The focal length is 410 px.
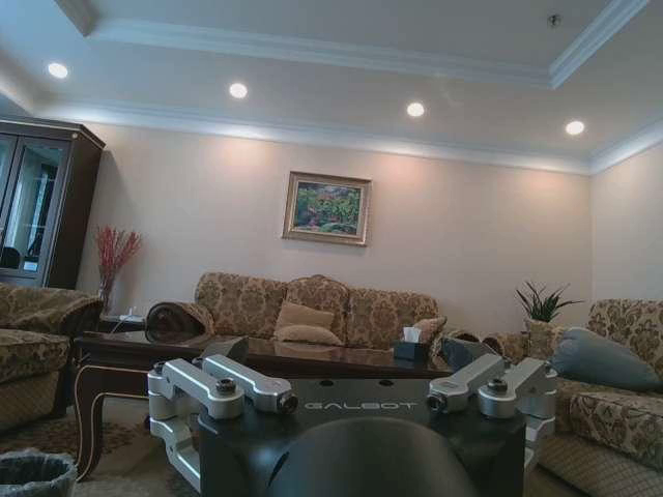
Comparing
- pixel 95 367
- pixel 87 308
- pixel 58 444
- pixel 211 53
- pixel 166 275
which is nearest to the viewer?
pixel 95 367

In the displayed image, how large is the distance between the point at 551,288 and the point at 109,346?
3745 millimetres

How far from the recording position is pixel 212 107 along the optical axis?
3.833 meters

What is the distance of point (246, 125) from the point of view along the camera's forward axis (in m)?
3.962

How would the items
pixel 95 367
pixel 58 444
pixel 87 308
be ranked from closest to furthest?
1. pixel 95 367
2. pixel 58 444
3. pixel 87 308

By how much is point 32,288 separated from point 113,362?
1104 mm

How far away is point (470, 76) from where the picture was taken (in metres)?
3.009

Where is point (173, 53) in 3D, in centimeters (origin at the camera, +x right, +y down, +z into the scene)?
(-116.0, -151.3, 305.9)

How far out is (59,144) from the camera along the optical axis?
3401 mm

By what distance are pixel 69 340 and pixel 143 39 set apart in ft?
7.232

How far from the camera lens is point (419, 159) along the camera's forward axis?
398.3 centimetres

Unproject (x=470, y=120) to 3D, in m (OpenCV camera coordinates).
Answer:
(1.299, -1.183, 3.628)

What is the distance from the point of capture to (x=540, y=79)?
3.024 metres

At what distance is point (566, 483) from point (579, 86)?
2674mm

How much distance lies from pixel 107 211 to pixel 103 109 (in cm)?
104.0

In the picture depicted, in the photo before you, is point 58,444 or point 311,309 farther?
point 311,309

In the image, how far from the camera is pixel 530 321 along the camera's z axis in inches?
99.59

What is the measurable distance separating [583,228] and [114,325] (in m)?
4.219

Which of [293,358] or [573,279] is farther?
[573,279]

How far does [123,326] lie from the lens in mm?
2782

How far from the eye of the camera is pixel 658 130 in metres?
3.294

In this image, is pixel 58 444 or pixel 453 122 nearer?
pixel 58 444

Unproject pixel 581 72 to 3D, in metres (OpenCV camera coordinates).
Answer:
(1.803, -1.266, 2.832)
